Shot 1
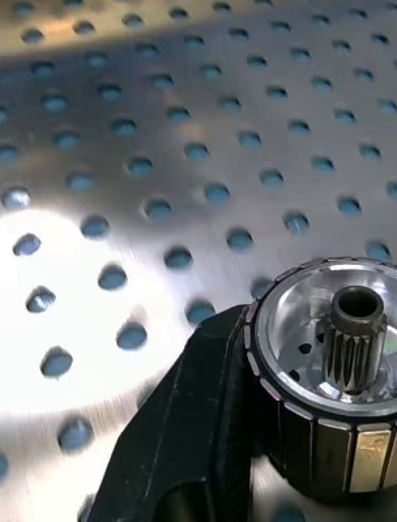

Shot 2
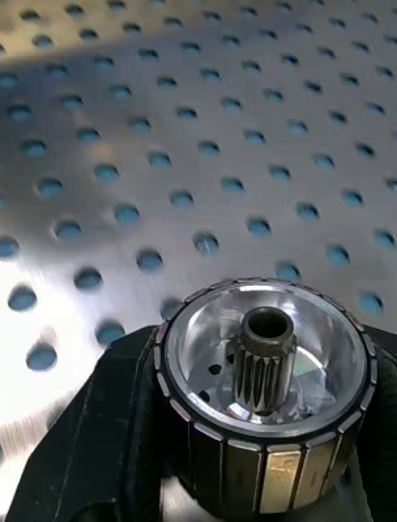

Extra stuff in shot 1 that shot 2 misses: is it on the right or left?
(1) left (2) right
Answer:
(1)
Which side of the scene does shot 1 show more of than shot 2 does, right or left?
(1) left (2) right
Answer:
(1)
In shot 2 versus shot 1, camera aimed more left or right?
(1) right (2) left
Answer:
(1)
